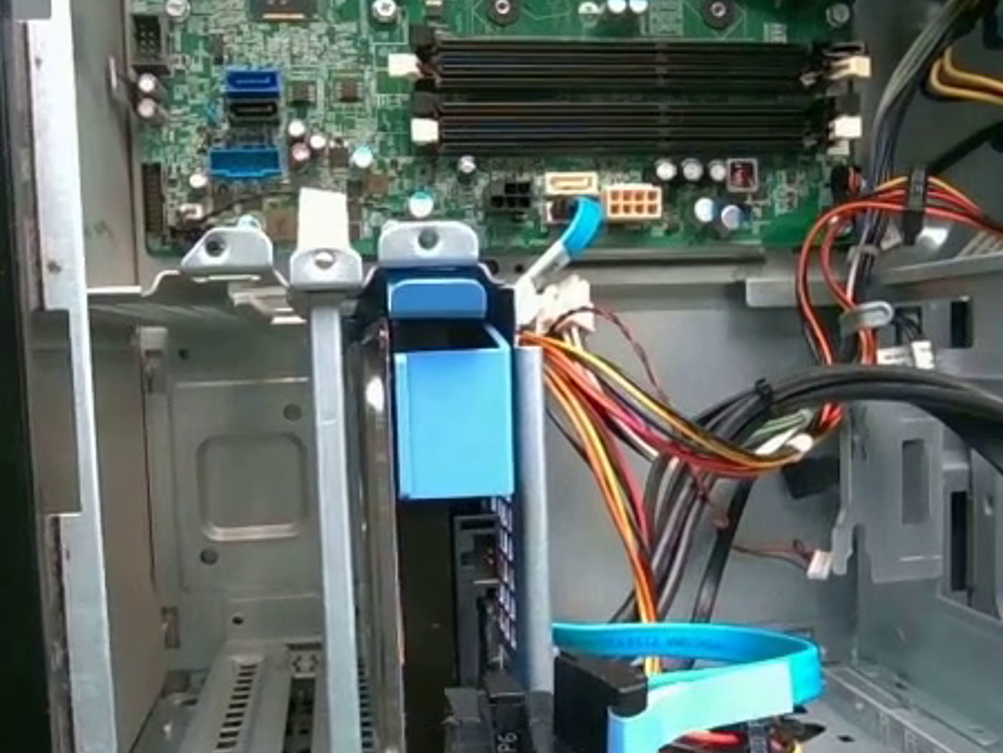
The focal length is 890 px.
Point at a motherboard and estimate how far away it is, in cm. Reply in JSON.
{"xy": [485, 43], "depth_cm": 29.3}
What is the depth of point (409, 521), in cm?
16.1
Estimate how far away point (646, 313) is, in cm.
32.1
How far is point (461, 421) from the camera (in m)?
0.16
